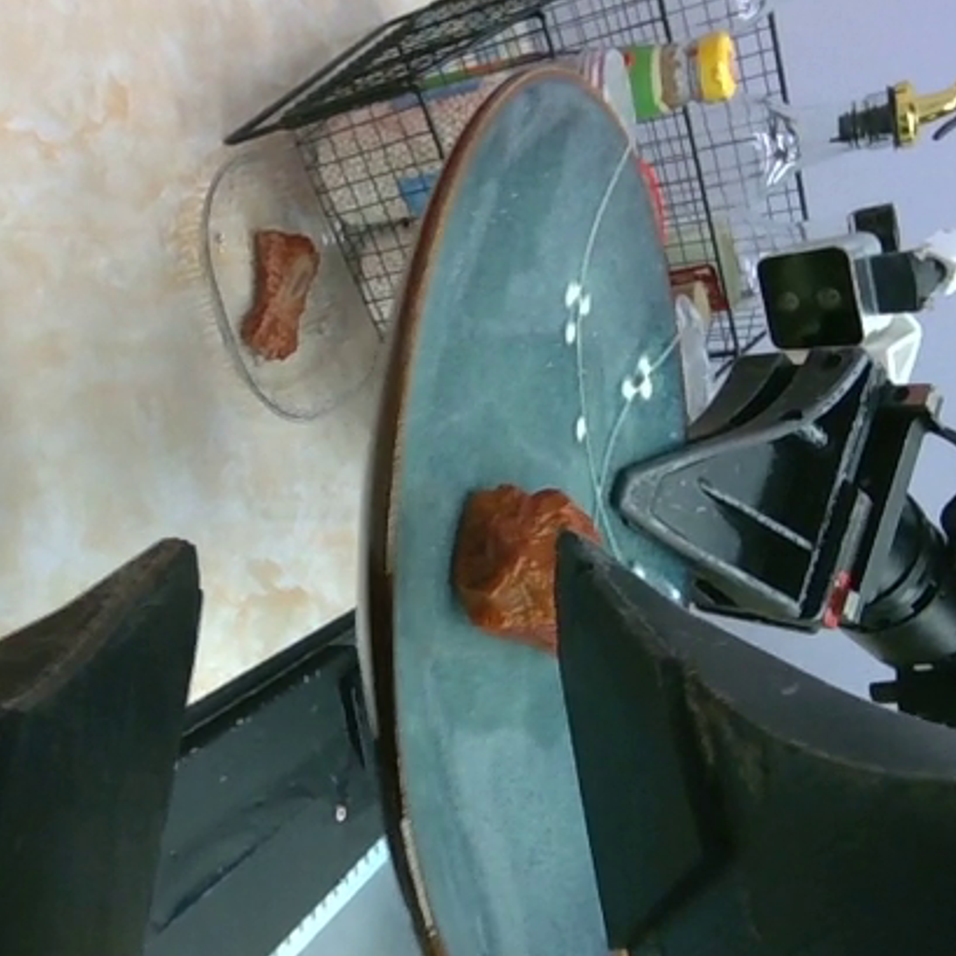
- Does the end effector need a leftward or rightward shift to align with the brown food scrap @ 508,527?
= right
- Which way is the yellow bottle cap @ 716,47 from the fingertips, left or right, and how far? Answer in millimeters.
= right 165
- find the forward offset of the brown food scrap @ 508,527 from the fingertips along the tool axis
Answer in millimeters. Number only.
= 23
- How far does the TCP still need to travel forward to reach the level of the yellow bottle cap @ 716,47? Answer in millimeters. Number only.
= 351
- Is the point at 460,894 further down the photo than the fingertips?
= yes
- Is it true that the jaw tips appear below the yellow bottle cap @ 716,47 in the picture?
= yes
